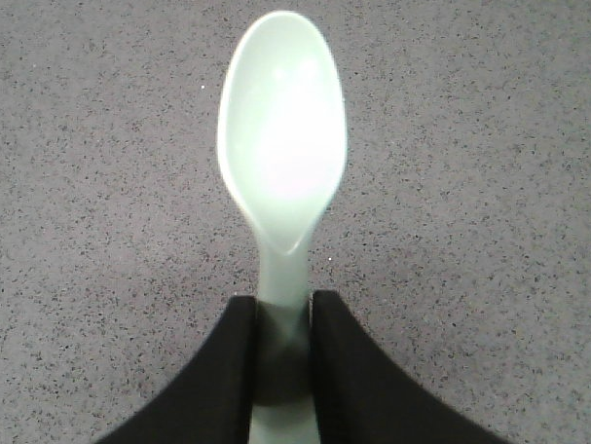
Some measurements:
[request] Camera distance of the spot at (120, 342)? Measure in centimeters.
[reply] roughly 35.1 centimeters
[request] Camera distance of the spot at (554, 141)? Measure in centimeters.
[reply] roughly 41.2 centimeters
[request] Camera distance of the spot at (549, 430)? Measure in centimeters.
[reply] roughly 33.3 centimeters
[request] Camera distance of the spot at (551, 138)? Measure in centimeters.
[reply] roughly 41.4 centimeters
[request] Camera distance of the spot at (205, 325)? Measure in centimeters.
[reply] roughly 35.6 centimeters
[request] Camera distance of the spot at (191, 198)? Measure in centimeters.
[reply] roughly 39.2 centimeters
